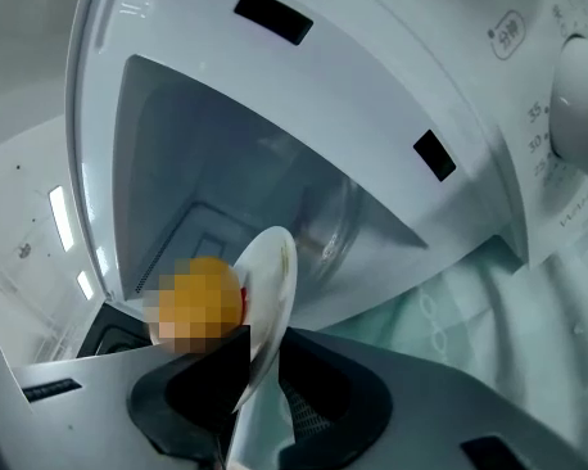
For this image, determine the depth of the spot at pixel [443, 172].

The camera is 7.3 centimetres from the spot at pixel [443, 172].

Measure how much further back the spot at pixel [158, 231] is relative to the spot at pixel [369, 292].

Close to 11.8 centimetres.

Is the spot at pixel [426, 267] out past 5.5 centimetres from the camera? (Y/N)

Y

How far is the spot at pixel [240, 163] from me, looking through this camera?

The camera is 34.8 centimetres from the spot at pixel [240, 163].

How much distance separates the camera from the spot at pixel [239, 189]?

It's 38.5 centimetres away.

Find the depth of the spot at pixel [249, 156].

Looks like 33.8 centimetres.

how far the spot at pixel [443, 172] from the spot at pixel [240, 163]

I get 33.9 centimetres.

